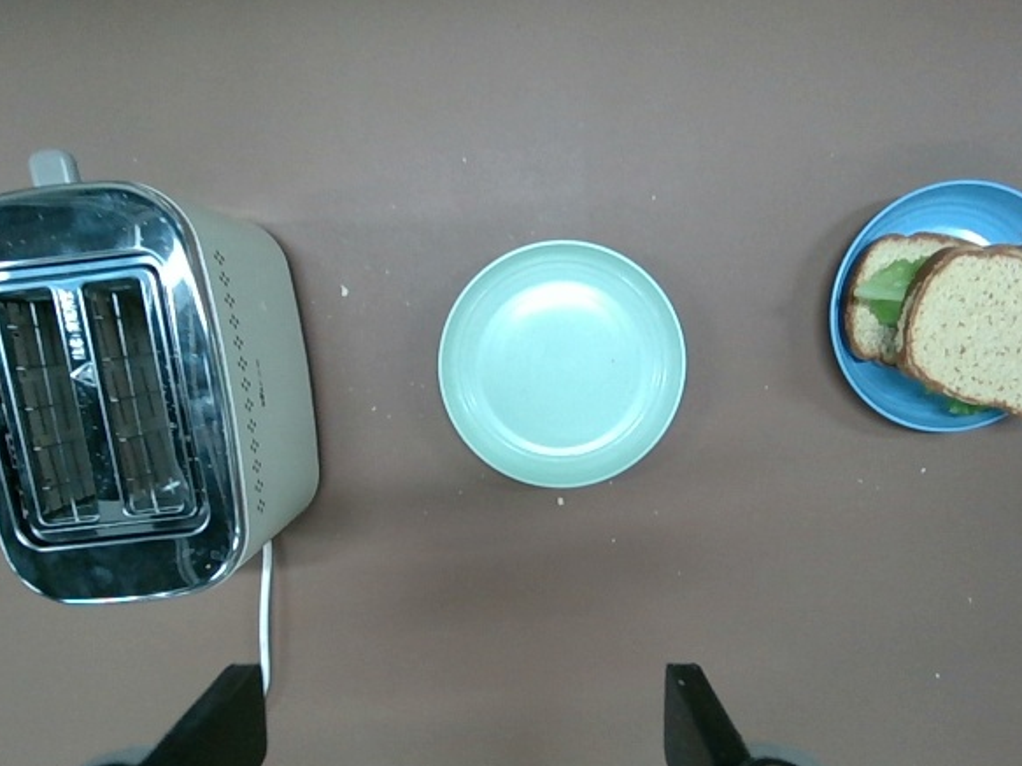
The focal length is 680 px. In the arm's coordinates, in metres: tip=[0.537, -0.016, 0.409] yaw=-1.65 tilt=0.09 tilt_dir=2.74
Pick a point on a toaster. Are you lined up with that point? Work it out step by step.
Toaster: pixel (125, 330)
Where the gripper would land: (512, 410)
Offset right in the picture ≈ -0.224 m
Offset up in the picture ≈ 0.080 m
Picture right, in the arm's axes = (cos(yaw), sin(yaw)) = (cos(-1.65), sin(-1.65)) = (-0.079, -0.997)
Picture up, in the arm's axes = (-sin(yaw), cos(yaw)) = (0.997, -0.079)
Move = offset right · picture right + offset up · picture up = -0.224 · (-0.079, -0.997) + 0.080 · (0.997, -0.079) = (0.097, 0.217) m
Goal = tip + move = (0.537, -0.016) + (0.097, 0.217) = (0.634, 0.201) m
Distance to move = √(0.097² + 0.217²) = 0.238 m
Lined up (within 0.02 m)? 0.238 ≥ 0.02, so no
